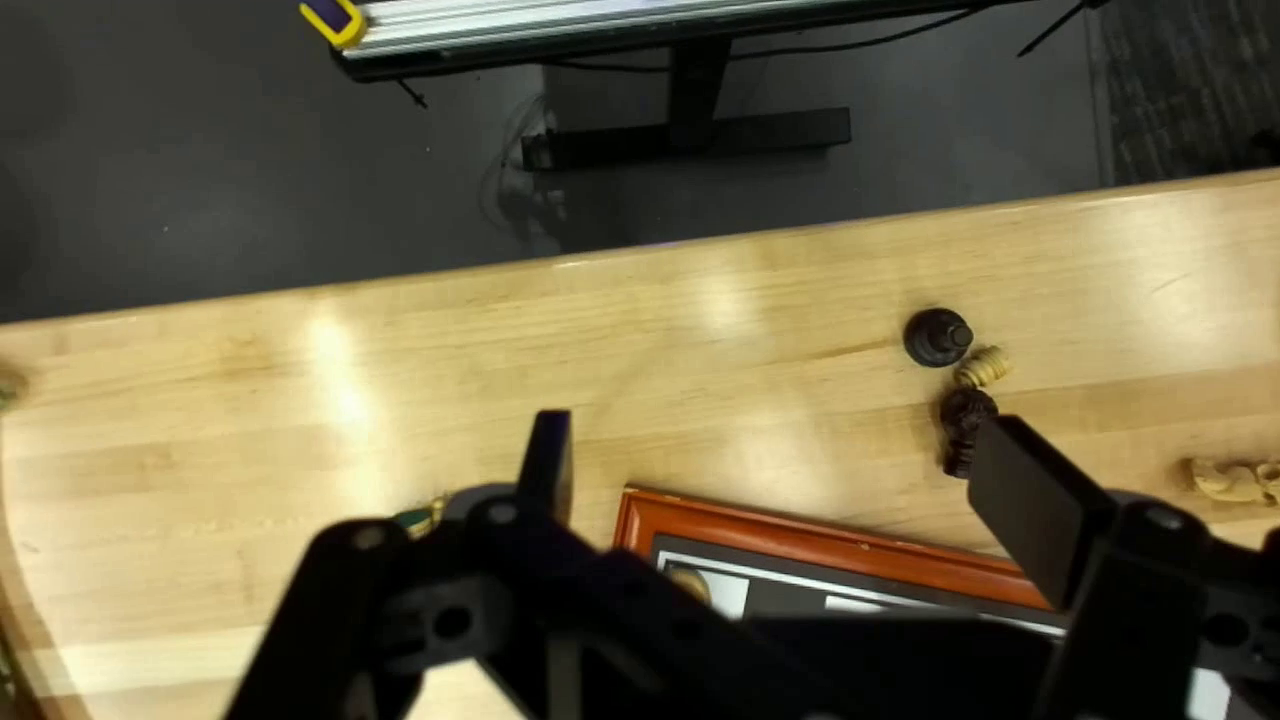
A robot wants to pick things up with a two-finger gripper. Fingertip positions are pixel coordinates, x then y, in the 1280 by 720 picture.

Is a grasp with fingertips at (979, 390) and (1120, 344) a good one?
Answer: No

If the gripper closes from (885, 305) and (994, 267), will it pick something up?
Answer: No

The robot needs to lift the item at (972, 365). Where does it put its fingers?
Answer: [[911, 396], [1023, 366]]

